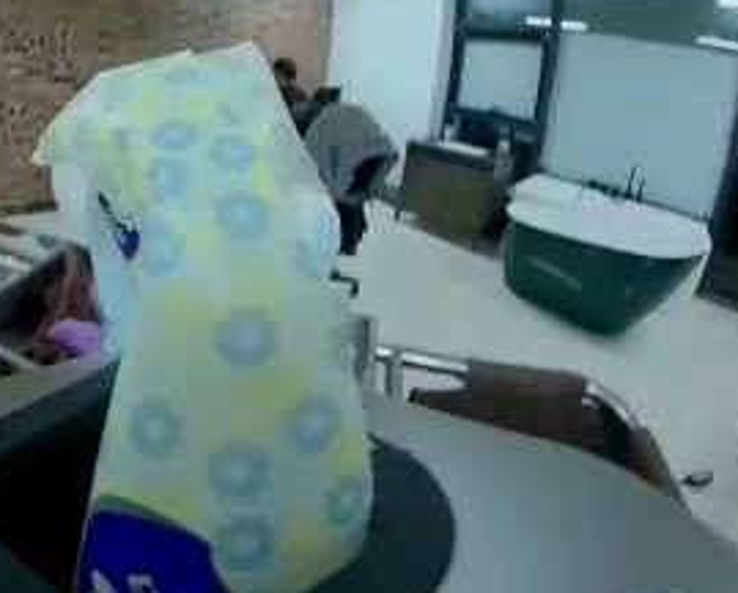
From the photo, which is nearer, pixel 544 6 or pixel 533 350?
pixel 533 350

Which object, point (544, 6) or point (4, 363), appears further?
point (544, 6)

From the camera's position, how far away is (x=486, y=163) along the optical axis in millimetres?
3999

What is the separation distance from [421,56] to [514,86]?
3.856 feet

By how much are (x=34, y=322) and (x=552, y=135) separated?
5.495 m

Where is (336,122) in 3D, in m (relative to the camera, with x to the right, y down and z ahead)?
(-0.152, -1.070, 2.516)

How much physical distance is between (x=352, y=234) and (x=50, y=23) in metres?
3.187

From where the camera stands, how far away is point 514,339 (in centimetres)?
304.6

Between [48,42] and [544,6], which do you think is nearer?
[48,42]

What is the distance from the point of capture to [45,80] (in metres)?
2.490

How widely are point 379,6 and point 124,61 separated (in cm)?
343.8

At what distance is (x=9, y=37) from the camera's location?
203.2cm

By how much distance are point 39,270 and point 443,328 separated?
9.018ft

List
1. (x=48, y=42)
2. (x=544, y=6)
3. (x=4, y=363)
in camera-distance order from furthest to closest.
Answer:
(x=544, y=6), (x=48, y=42), (x=4, y=363)

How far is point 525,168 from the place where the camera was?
514.9cm

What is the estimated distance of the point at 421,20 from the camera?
15.119ft

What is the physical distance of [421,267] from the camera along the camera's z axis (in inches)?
148.45

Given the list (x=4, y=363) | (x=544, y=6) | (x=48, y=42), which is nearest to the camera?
(x=4, y=363)

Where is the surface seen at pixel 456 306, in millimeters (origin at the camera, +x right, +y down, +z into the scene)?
(634, 77, 3314)

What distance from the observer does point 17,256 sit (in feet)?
1.636

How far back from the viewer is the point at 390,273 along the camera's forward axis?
357.8cm

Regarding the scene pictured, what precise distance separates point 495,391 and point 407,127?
17.085ft

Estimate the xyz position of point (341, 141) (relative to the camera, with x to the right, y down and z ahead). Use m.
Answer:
(-0.126, -0.938, 2.520)
